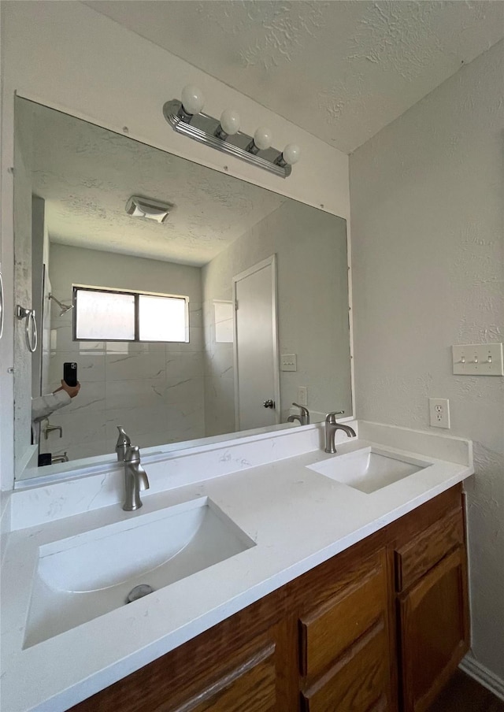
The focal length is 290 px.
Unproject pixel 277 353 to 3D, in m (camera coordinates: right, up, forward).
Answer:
(0.13, 0.01, 1.48)

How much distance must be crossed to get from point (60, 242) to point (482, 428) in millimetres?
1655

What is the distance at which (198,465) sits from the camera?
3.42 feet

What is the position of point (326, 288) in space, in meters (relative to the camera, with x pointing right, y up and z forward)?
(0.40, 0.37, 1.56)

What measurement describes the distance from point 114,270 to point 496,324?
1410mm

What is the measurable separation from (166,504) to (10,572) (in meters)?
0.37

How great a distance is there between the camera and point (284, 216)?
142cm

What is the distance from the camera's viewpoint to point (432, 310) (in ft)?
4.00

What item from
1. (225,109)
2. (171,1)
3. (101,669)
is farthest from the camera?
(225,109)

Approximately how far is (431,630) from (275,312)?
53.3 inches

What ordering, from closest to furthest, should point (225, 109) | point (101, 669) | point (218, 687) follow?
point (101, 669), point (218, 687), point (225, 109)

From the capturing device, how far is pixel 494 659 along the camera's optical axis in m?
1.06

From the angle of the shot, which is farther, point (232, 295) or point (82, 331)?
point (232, 295)

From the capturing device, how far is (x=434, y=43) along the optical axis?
1040 mm

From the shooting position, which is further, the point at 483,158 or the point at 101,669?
the point at 483,158

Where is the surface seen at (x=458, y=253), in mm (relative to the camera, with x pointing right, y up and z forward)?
(814, 405, 1133)

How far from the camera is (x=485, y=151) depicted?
1063 millimetres

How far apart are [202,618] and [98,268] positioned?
104 centimetres

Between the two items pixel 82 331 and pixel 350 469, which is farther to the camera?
pixel 350 469

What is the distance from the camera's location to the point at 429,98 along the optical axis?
122cm

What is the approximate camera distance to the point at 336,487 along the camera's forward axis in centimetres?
96

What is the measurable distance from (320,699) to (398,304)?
1.35 m

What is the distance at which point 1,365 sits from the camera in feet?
2.45
